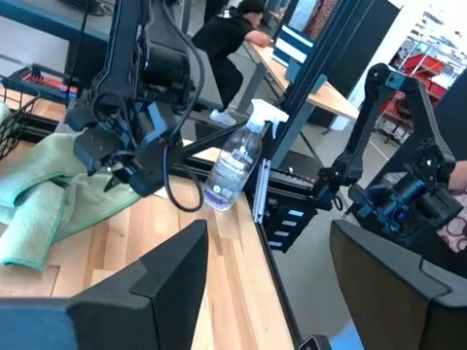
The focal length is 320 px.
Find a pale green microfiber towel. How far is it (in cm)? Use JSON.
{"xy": [41, 195], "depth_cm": 45.5}
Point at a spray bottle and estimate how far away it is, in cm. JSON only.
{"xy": [240, 154], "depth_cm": 65.3}
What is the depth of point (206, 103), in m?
1.04
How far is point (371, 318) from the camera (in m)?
0.08
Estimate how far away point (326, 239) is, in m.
2.44
